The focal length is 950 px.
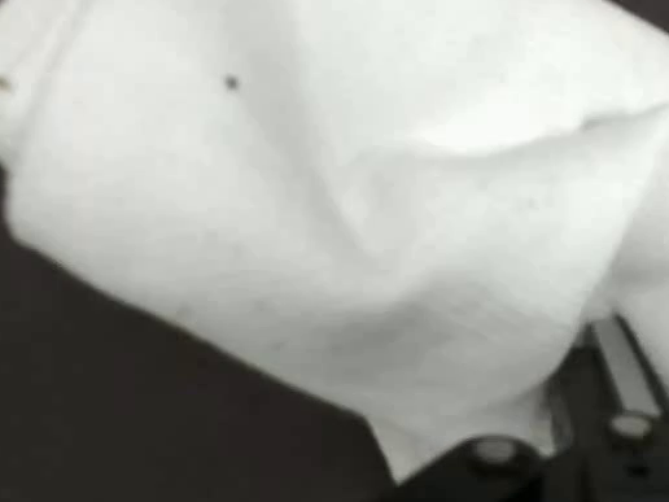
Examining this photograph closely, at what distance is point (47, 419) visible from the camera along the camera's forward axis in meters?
0.173

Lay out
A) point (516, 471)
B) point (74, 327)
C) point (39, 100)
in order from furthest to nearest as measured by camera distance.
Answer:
point (74, 327) → point (39, 100) → point (516, 471)

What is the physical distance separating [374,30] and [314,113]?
0.015 m

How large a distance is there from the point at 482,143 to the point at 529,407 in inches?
1.84

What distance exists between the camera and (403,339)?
150mm

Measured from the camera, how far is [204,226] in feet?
0.466

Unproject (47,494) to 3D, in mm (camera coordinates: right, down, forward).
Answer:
(-50, 44, 177)

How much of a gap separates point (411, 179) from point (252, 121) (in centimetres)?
2.5

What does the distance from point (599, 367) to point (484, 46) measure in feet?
0.180

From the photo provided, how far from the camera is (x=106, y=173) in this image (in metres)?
0.140

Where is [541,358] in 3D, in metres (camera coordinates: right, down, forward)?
(0.033, 0.017, 0.150)

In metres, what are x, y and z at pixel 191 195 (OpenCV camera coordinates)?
(-0.020, -0.008, 0.141)

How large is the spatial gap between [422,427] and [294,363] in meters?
0.026

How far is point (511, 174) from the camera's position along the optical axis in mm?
144

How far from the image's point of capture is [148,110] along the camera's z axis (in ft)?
0.461

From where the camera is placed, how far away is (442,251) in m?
0.142

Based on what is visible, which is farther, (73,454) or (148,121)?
(73,454)

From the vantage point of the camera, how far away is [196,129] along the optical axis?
0.465 feet

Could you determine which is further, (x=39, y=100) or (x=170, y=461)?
(x=170, y=461)

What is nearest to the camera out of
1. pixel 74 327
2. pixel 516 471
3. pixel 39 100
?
pixel 516 471

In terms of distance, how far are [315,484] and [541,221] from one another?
0.254 feet

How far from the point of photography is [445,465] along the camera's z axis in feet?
0.389

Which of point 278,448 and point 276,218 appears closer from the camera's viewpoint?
point 276,218
